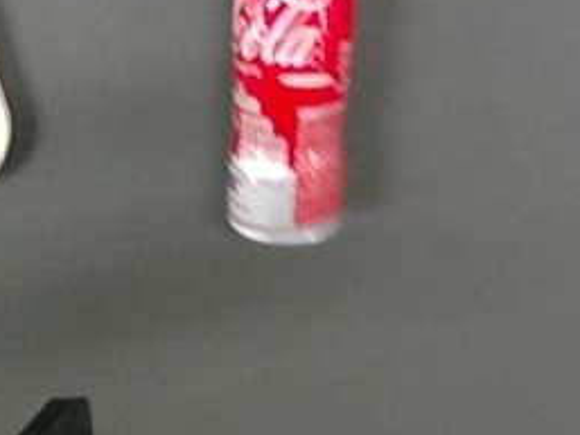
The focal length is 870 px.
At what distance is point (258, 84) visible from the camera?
36.7 centimetres

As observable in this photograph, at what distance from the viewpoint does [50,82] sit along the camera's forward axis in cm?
42.4

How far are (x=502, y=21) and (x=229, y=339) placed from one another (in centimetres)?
21.6

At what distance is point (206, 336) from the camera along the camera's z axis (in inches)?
18.59

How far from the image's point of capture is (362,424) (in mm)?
487

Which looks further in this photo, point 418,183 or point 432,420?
point 432,420

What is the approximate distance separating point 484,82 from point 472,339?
0.140 m

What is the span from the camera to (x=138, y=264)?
0.459 m

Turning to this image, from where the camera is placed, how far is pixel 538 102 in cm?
40.8

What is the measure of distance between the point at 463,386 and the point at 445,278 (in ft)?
0.215

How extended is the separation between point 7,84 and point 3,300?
0.380ft

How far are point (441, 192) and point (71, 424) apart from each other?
31.3 cm

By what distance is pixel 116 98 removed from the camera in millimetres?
425

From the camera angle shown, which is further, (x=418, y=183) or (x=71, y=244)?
(x=71, y=244)

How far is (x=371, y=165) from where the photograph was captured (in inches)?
16.84

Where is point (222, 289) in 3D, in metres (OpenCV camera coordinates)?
(-0.033, 0.036, 0.461)

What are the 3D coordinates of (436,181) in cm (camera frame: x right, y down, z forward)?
(7.3, -1.8, 42.8)

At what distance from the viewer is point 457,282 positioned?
44.9cm

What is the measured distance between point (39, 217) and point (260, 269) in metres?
0.113

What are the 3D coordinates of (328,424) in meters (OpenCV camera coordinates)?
(0.022, 0.112, 0.489)
